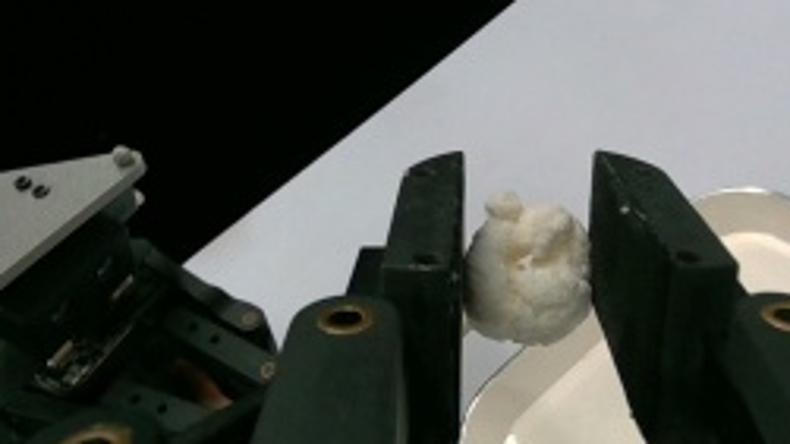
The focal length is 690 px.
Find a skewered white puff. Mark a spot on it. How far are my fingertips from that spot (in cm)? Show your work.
Where the fingertips would meet: pixel (524, 206), depth: about 11.2 cm
Skewered white puff: pixel (530, 291), depth: about 8.6 cm
Forward = object depth - fingertip depth = 8.6 - 11.2 = -2.6 cm
Right of the fingertips: about -0.1 cm
Down from the fingertips: about 0.9 cm
Straight-line distance = sqrt(forward^2 + right^2 + down^2) = sqrt((-2.6)^2 + (-0.1)^2 + 0.9^2) = 2.8 cm
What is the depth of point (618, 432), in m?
0.229
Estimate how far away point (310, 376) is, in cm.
6.0
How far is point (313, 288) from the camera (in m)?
0.410
